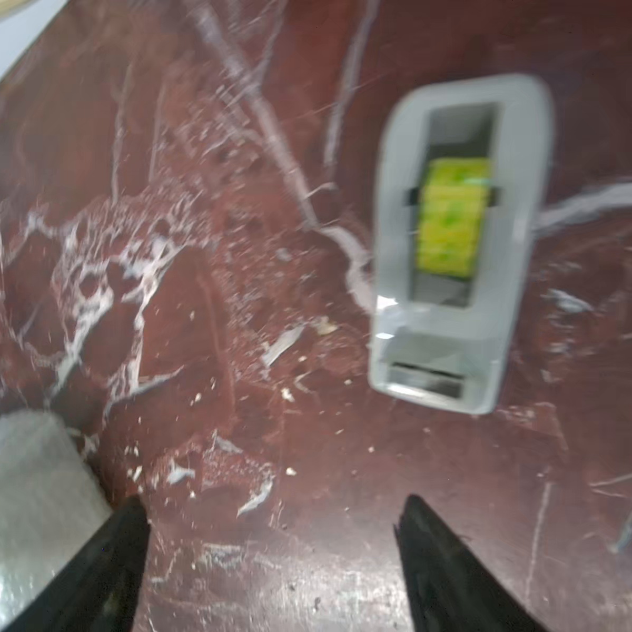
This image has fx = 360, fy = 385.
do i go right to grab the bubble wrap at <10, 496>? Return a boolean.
False
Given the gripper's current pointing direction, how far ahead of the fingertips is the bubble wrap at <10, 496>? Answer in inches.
3.4
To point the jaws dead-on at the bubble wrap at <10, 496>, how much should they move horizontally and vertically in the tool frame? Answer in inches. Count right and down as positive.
(-6.4, 4.2)
